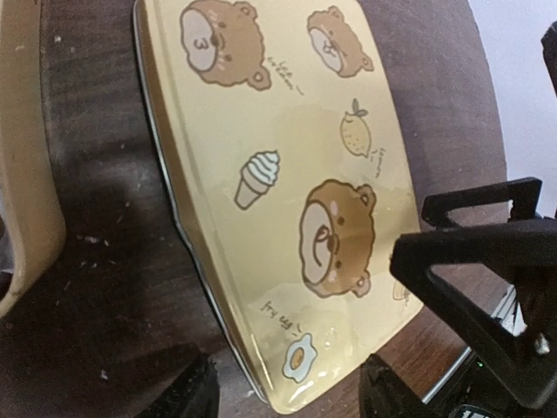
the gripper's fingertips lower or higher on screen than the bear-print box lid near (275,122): Lower.
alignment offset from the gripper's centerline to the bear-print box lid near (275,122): Left by 0.01 metres; up by 0.08 metres.
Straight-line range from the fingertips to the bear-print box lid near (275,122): 0.09 metres.
